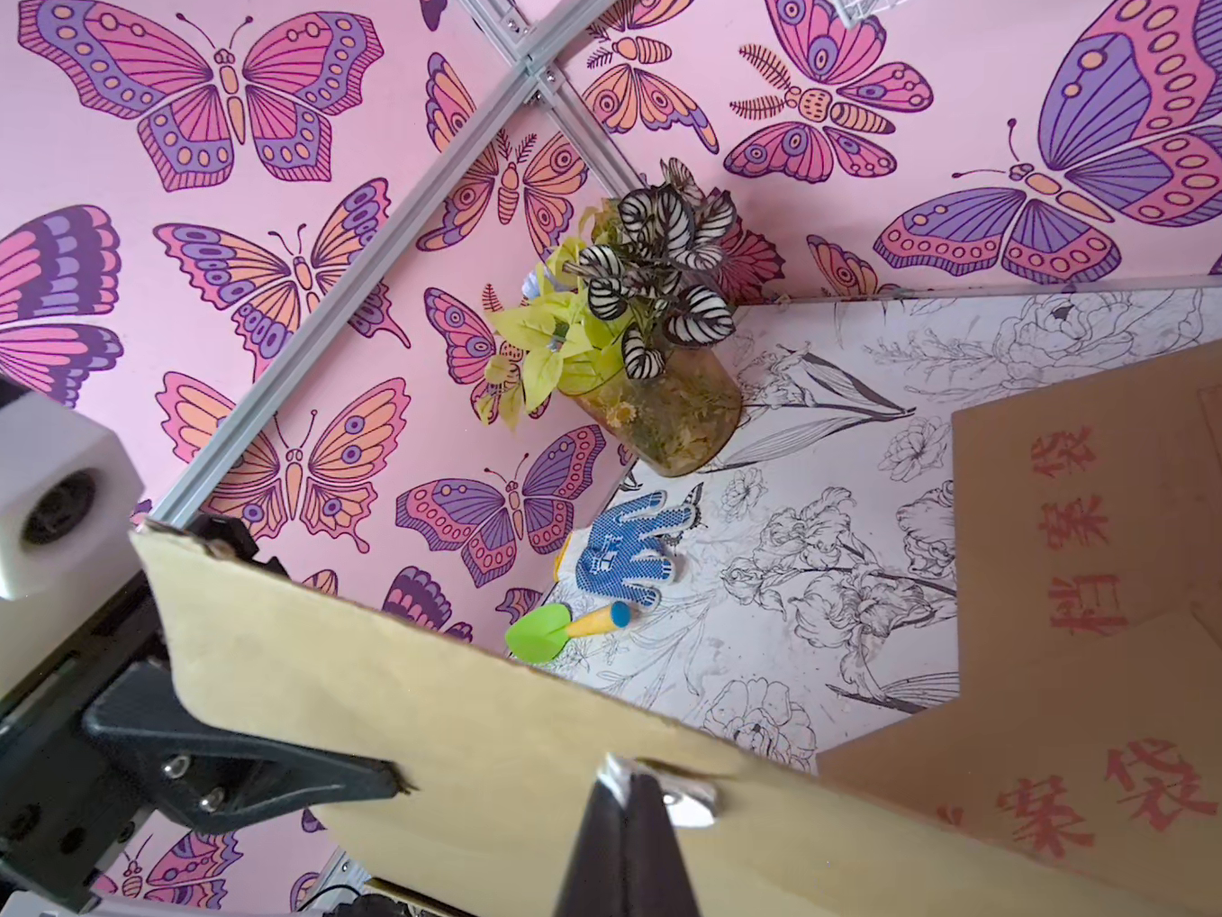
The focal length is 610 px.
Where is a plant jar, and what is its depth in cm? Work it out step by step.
Position in the image: (670, 416)
Endpoints: (620, 440), (734, 380)
Size in pixels = sqrt((734 - 620)^2 + (440 - 380)^2) = 129 px
Real size ≈ 14.8 cm
Distance from the camera = focal length * real size / size in pixels = 610 * 14.8 / 129 = 70.0 cm
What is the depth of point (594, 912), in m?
0.07
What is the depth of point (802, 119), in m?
0.59
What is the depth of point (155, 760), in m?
0.17
